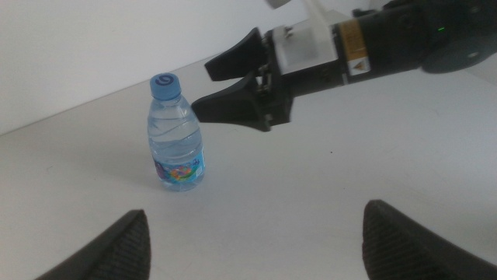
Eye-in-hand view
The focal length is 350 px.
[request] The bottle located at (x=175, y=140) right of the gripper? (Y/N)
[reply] N.
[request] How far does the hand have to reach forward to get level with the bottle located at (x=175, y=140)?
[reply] 0.289m.
